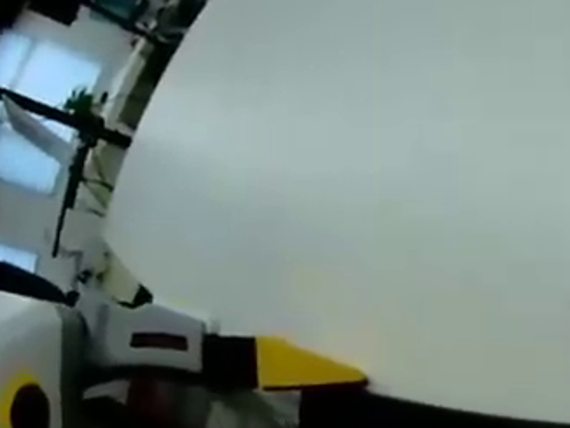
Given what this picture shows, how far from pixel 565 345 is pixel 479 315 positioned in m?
0.037

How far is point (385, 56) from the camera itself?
0.222 m

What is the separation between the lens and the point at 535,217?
0.120m

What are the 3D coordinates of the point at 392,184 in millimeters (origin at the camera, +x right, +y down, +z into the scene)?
(54, -15, 181)

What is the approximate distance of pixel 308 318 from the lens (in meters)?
0.197

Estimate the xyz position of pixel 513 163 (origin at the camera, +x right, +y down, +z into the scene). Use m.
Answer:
(0.094, -0.024, 0.134)

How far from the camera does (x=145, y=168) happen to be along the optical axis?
1.927ft

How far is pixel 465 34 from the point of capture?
177 millimetres

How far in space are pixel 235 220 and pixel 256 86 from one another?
0.472 ft

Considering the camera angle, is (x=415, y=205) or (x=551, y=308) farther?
(x=415, y=205)

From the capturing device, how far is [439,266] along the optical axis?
14.6 cm

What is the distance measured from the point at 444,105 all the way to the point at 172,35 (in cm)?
227.4

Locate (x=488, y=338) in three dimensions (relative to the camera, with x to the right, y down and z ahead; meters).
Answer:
(0.076, 0.047, 0.119)

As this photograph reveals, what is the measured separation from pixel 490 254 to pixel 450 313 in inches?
1.18

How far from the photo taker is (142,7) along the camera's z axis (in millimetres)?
1626

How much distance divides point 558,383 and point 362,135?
0.166 meters

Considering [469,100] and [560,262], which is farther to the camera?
[469,100]

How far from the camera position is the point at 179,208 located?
1.310ft

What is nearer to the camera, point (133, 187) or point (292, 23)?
point (292, 23)

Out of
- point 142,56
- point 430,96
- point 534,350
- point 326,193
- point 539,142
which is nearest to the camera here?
point 534,350

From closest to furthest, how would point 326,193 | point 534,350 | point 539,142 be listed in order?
point 534,350 < point 539,142 < point 326,193

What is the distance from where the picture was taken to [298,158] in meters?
0.252

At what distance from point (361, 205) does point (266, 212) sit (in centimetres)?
8.5
